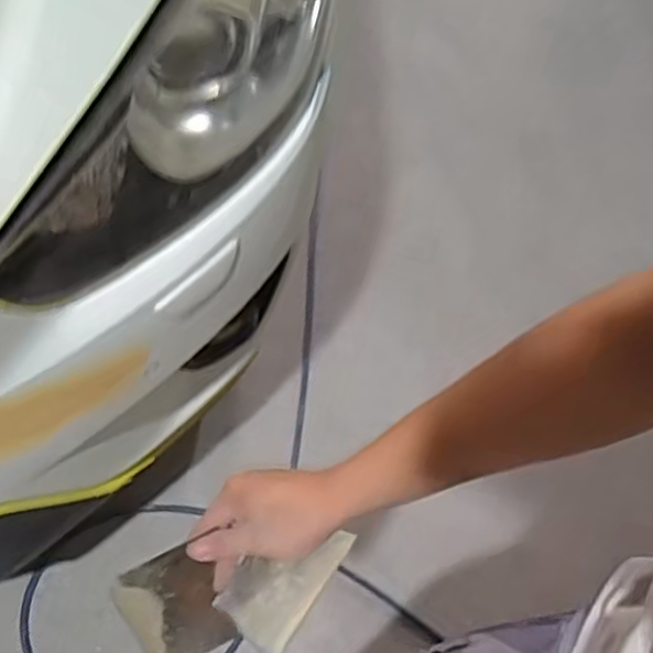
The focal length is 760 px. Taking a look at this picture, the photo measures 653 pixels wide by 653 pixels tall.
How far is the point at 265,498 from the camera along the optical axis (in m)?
0.544

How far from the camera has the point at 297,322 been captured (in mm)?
1583

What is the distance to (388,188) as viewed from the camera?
6.296 ft

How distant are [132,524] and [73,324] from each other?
0.701 m

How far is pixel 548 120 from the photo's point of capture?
2.010 metres

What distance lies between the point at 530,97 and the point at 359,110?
43.9 centimetres

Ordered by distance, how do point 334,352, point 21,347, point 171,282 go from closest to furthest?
point 21,347
point 171,282
point 334,352

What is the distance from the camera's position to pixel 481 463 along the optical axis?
52.0cm

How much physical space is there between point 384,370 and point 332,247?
0.399m

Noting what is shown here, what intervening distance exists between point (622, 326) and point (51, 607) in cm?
104.5

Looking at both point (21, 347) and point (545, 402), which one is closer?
point (545, 402)

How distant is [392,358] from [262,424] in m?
0.341

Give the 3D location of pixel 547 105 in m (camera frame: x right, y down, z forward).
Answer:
(0.509, -0.515, 2.028)

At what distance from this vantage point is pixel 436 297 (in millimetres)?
1653

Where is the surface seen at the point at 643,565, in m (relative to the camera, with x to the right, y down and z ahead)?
(0.210, 0.163, 0.540)

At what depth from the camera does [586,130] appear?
6.771ft

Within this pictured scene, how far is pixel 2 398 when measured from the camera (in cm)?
64.1

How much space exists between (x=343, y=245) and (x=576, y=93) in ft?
2.234

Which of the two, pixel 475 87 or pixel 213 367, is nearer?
pixel 213 367

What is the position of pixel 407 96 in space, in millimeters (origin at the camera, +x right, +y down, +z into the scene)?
(174, -525, 1916)

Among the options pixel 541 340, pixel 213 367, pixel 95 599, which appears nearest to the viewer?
pixel 541 340

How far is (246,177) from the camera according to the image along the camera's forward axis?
71.3 cm

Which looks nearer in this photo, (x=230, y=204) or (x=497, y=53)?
(x=230, y=204)
